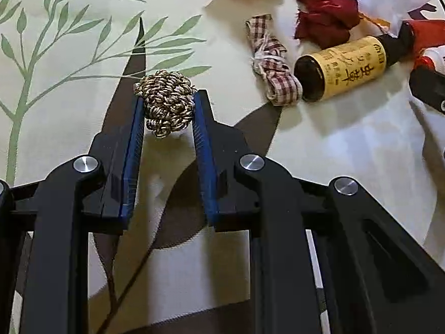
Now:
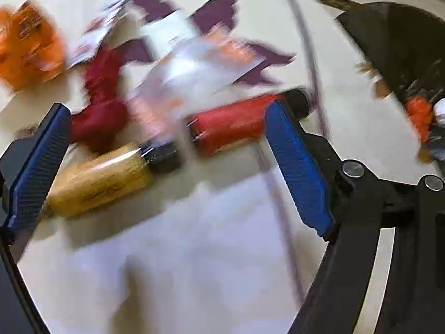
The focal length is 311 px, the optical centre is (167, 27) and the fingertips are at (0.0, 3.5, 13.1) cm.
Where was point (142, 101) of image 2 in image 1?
[365, 7]
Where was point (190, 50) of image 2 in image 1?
out of view
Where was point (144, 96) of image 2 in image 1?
[362, 4]
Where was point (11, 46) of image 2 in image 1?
out of view
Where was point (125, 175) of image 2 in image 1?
[376, 57]
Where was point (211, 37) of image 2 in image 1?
out of view
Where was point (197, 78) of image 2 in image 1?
out of view
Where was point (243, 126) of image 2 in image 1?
[437, 39]
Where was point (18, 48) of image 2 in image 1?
out of view
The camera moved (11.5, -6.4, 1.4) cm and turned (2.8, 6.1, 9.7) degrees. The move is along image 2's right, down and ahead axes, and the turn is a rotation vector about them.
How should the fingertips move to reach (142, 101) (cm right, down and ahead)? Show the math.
Same point in image 1: (365, 7)
Lens distortion: too large to triangulate
Depth by eye ~ 16.3 cm
Right of the camera = (x - centre x) * depth / focal length = (142 - 167) * 16.3 / 311 = -1.3 cm
Down from the camera = (y - centre y) * depth / focal length = (101 - 27) * 16.3 / 311 = 3.9 cm
From the fingertips = (right, down, depth) - fingertips = (-1.3, 3.9, 16.3) - (0.0, 3.5, 13.1) = (-1.3, 0.4, 3.2) cm
Between the fingers? no
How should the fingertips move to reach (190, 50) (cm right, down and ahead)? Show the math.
Same point in image 1: out of view, so can't triangulate
Depth by eye ~ 16.7 cm
Right of the camera = (x - centre x) * depth / focal length = (190 - 167) * 16.7 / 311 = 1.2 cm
Down from the camera = (y - centre y) * depth / focal length = (50 - 27) * 16.7 / 311 = 1.2 cm
From the fingertips = (right, down, depth) - fingertips = (1.2, 1.2, 16.7) - (0.0, 3.5, 13.1) = (1.2, -2.3, 3.6) cm
Between the fingers? no
